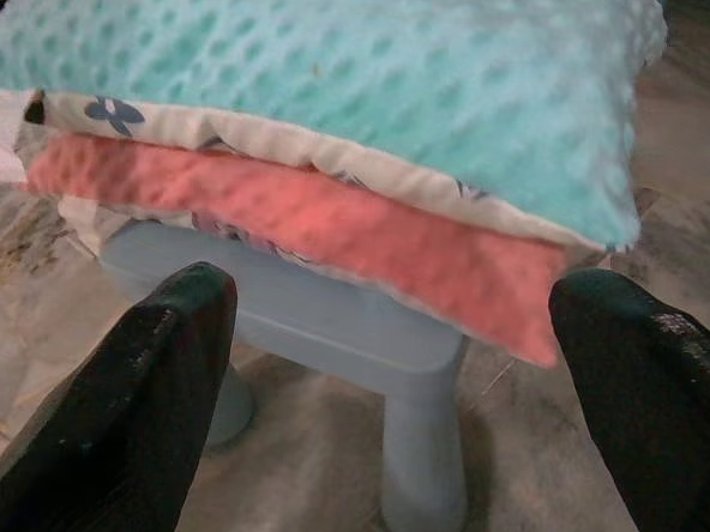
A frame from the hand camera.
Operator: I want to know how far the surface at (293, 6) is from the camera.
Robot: 0.24 metres
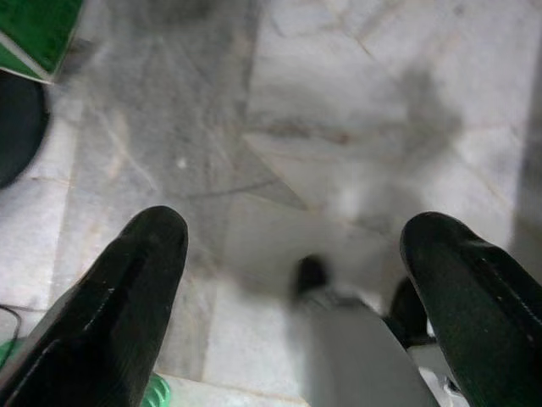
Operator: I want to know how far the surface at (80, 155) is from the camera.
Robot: 0.68 metres
